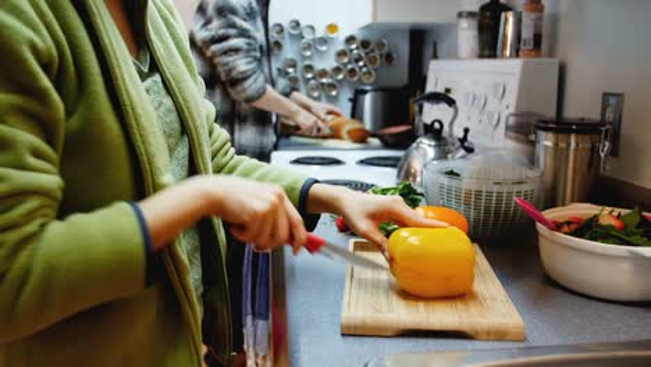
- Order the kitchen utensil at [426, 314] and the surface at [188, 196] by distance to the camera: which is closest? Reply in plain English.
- Of the kitchen utensil at [426, 314] and the surface at [188, 196], the lower depth value goes to the surface at [188, 196].
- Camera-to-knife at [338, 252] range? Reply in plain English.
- The camera sees the knife at [338, 252] at a depth of 104.8 cm.
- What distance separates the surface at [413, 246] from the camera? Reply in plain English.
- The distance from the camera to the surface at [413, 246] is 120.4 cm.
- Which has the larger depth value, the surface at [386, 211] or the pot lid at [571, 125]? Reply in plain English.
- Of the surface at [386, 211] and the pot lid at [571, 125], the one sitting further away is the pot lid at [571, 125].
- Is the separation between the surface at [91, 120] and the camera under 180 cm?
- Yes.
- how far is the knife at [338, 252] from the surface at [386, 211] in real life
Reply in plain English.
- A string stretched from the surface at [386, 211] to the knife at [338, 252] would measure 21.1 cm.
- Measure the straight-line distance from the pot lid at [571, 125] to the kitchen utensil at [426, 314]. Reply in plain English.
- The straight-line distance between the pot lid at [571, 125] and the kitchen utensil at [426, 314] is 53.9 cm.
